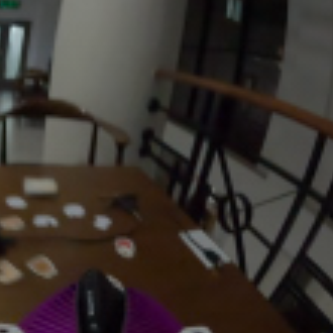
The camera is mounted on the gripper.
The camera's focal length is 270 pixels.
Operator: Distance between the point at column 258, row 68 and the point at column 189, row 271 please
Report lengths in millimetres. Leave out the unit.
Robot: 4384
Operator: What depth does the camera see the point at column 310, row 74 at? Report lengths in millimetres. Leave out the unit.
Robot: 3115
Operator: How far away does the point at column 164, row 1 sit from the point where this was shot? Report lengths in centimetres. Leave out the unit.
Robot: 135.1
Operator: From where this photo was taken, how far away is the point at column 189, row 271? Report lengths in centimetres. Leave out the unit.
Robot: 39.7
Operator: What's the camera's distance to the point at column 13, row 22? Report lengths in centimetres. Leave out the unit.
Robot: 506.9
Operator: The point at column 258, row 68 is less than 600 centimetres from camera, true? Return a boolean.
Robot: true
